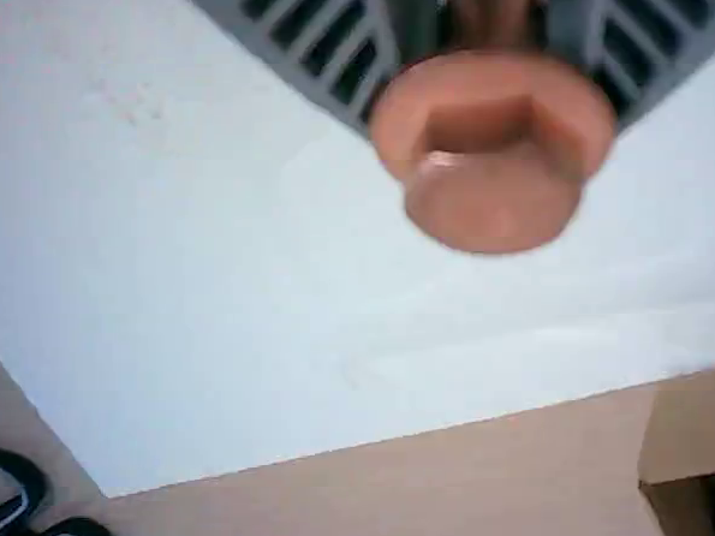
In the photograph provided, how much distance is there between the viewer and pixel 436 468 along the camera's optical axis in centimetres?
26.7

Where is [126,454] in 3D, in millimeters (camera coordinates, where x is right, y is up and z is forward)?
(-94, -76, 219)

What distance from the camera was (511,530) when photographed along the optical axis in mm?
267

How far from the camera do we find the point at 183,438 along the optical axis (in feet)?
0.75

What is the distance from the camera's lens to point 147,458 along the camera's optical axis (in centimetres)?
22.2

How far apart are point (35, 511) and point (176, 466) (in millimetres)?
53

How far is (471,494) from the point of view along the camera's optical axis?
10.46 inches

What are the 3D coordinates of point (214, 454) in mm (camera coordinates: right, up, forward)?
(-61, -80, 232)

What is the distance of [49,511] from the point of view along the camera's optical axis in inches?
8.14

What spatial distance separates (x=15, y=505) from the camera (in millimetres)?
202

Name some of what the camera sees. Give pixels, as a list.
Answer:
- bolt [493,150]

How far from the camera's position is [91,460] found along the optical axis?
0.21 metres
